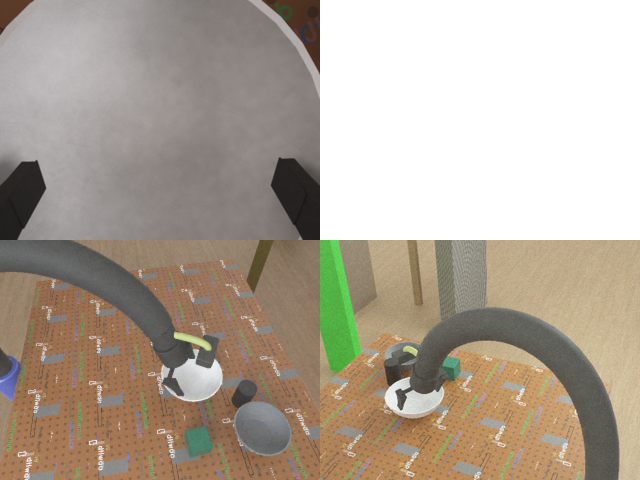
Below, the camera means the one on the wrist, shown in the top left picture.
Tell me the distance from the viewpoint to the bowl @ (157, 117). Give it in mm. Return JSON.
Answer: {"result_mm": 139}
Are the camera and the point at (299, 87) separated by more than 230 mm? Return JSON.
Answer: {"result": false}
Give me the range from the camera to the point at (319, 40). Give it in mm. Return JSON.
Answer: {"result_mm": 139}
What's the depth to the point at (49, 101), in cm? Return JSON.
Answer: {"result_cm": 12.4}
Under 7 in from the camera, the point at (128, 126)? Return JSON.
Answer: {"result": true}
